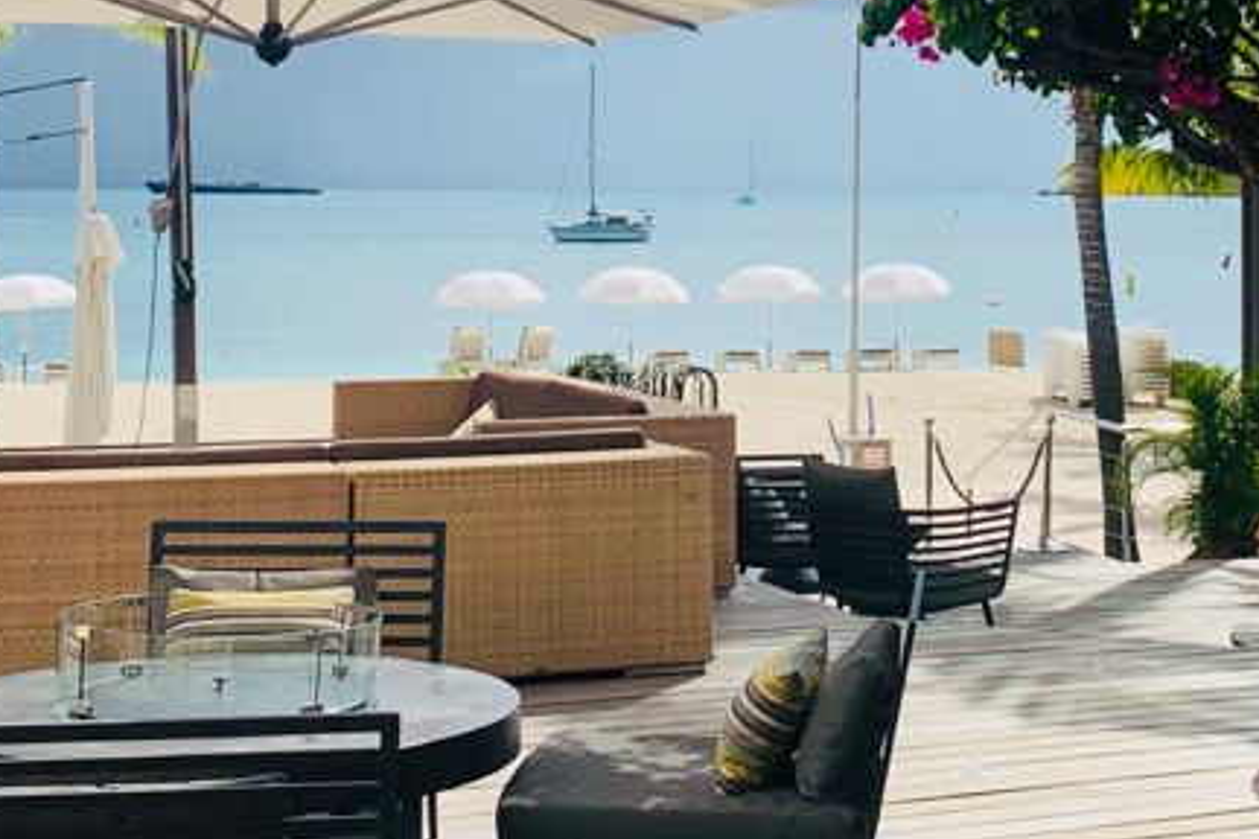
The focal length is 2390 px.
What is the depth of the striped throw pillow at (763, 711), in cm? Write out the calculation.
Endpoints: (795, 639), (741, 792)
Real size ≈ 34.1 cm
Size in the image = √((795 − 741)² + (792 − 639)²) = 162 px
Distance from the camera = focal length × real size ÷ size in the image = 2390 × 34.1 ÷ 162 = 503.1 cm
